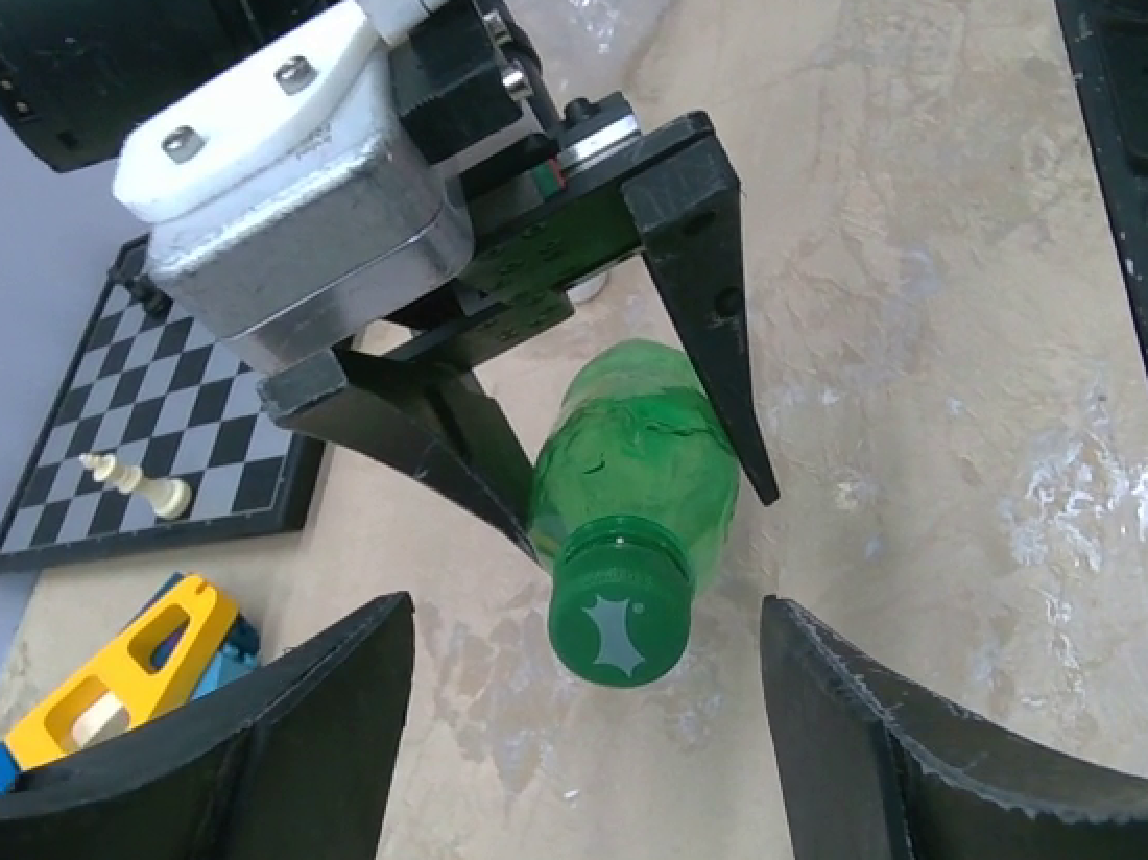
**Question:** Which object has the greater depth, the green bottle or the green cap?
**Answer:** The green bottle.

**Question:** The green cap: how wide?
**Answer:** Around 2.8 centimeters.

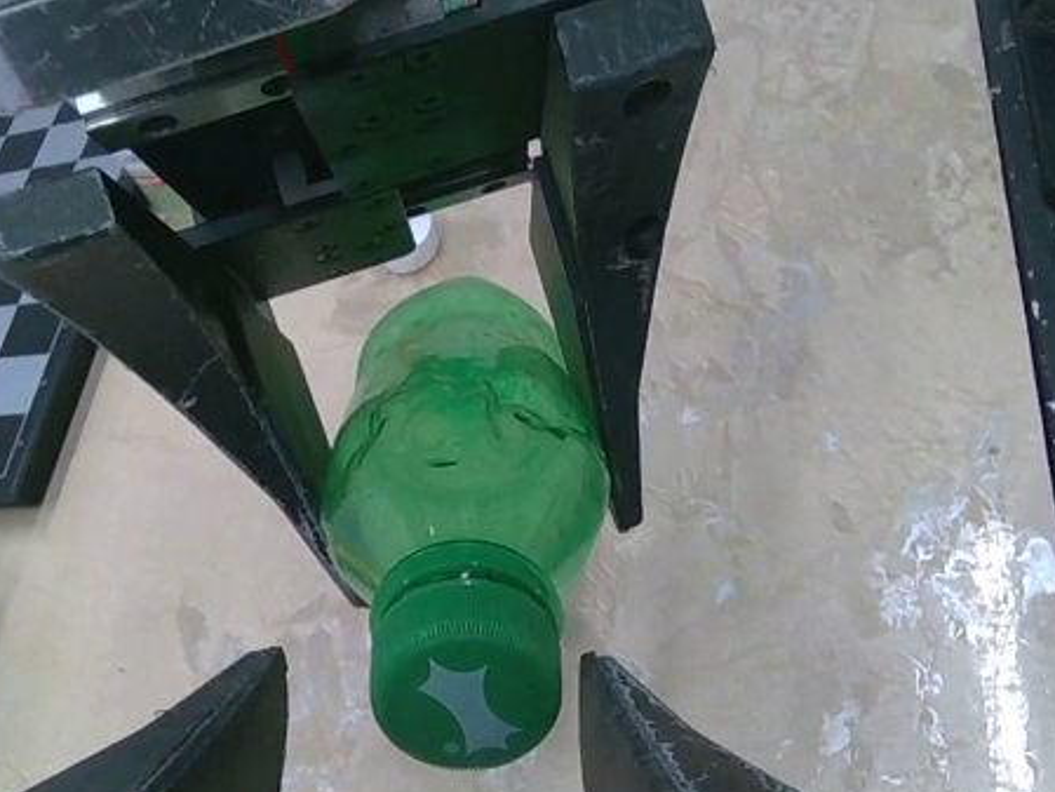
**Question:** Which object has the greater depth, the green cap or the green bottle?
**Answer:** The green bottle.

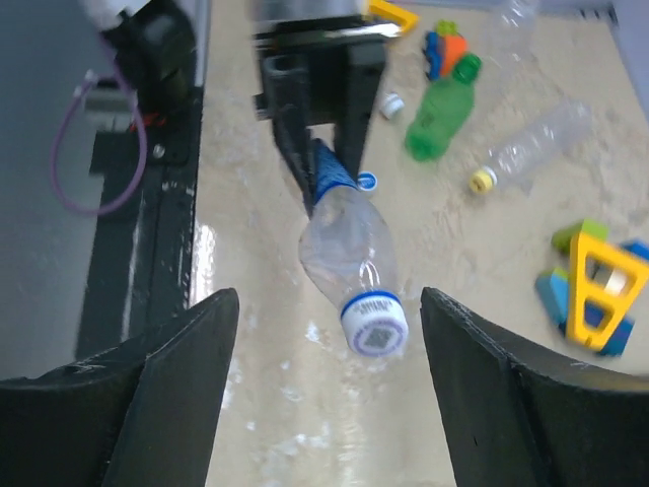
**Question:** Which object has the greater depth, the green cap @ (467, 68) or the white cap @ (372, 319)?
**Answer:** The green cap.

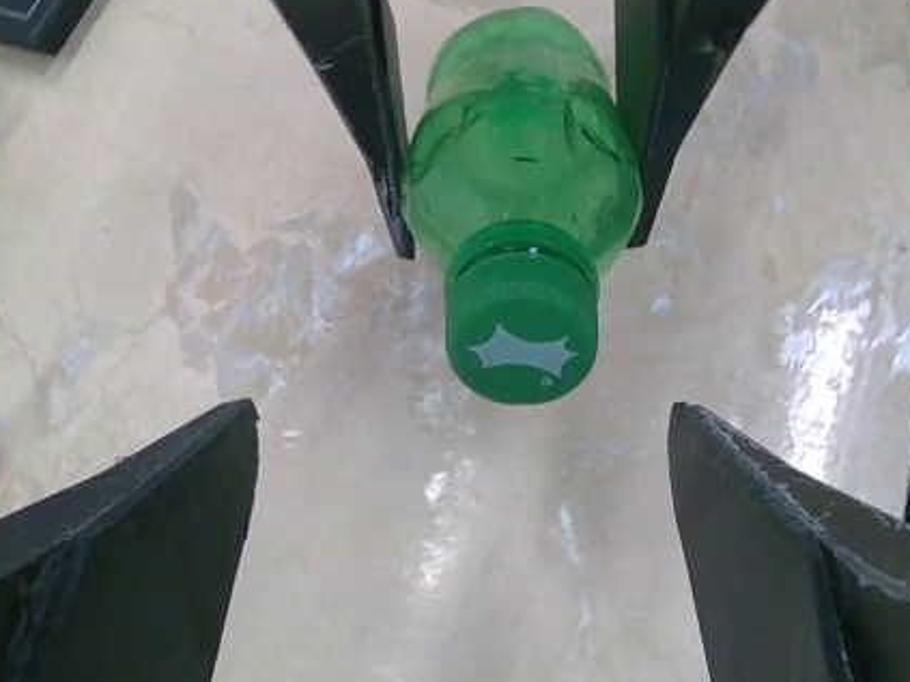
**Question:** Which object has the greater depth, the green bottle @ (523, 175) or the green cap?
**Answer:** The green bottle.

